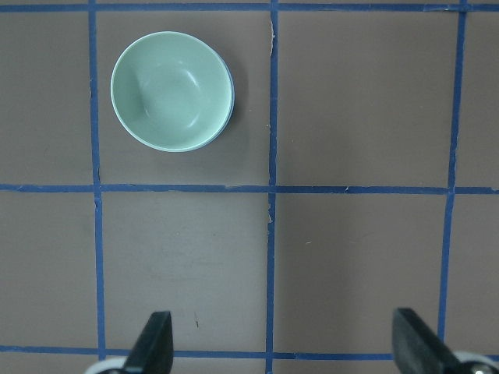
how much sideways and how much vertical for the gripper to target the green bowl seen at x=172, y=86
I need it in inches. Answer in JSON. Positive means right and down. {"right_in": -4.6, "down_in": -6.1}
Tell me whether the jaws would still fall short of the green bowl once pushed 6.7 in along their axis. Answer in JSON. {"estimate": true}
